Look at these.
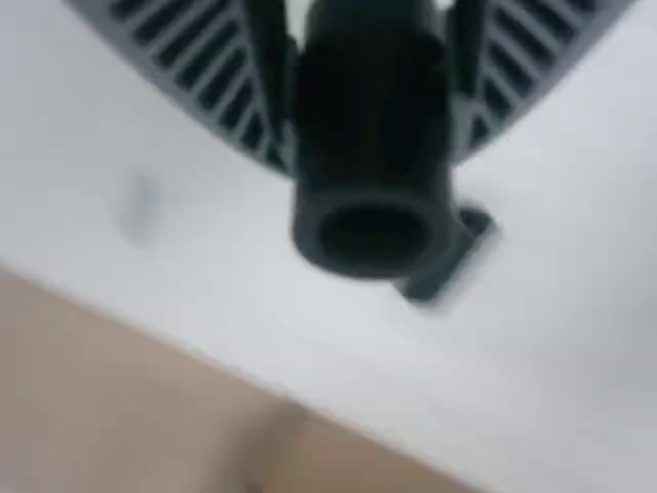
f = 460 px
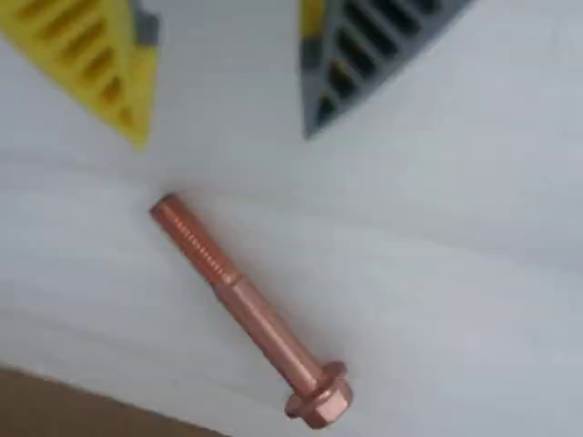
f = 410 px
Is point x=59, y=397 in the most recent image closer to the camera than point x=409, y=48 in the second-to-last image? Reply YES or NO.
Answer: NO.
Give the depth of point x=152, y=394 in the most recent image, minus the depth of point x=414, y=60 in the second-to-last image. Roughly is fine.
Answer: 9 centimeters.
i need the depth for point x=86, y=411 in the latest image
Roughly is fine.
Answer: 16 centimeters.
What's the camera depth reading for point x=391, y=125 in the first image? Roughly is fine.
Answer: 8 centimeters.
